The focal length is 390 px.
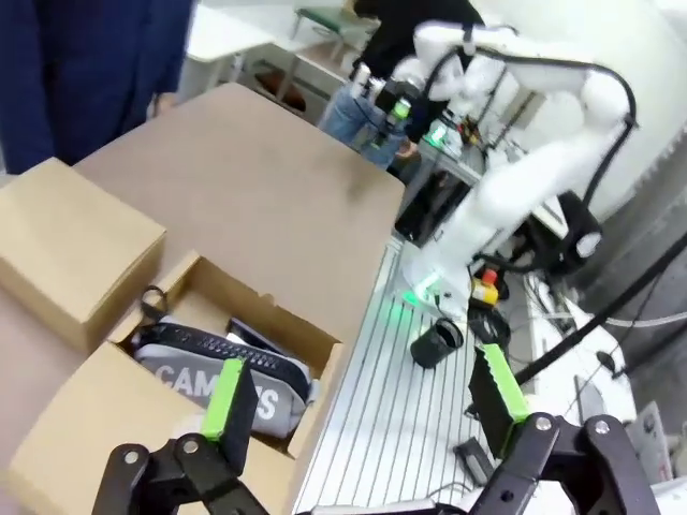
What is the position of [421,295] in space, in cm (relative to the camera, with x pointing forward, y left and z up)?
(97.8, -19.8, -8.3)

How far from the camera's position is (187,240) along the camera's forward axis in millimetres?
607

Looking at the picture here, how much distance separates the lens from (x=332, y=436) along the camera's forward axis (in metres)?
0.658

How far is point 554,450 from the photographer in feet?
0.263

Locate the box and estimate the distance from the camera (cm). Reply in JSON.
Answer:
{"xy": [322, 349], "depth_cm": 53.1}

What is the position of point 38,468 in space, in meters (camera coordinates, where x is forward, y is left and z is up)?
(0.227, 0.266, -0.179)

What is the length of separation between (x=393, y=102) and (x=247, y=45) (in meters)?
0.887

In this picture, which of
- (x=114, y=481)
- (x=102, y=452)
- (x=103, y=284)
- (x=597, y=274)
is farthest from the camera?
(x=597, y=274)

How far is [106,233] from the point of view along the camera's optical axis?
0.430 m

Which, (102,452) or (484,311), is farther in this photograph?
(484,311)

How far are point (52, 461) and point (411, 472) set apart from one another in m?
0.625

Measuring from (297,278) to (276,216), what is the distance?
148 mm

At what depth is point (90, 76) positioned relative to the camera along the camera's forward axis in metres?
0.512

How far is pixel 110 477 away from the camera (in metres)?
0.073

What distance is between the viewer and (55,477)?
0.231m

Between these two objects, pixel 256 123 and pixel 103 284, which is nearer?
pixel 103 284

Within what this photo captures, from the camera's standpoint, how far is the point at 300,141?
3.188 feet

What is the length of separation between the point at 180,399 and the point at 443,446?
59.4 centimetres
